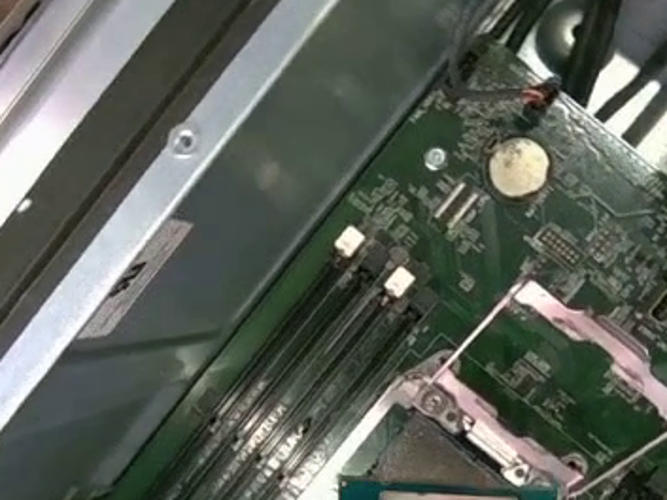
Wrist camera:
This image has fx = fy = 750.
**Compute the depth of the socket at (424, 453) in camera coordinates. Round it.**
approximately 25 cm

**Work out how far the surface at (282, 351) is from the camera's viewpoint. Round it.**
approximately 26 cm

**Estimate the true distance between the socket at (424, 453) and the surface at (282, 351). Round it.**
approximately 6 cm

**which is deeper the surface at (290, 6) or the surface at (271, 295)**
the surface at (271, 295)

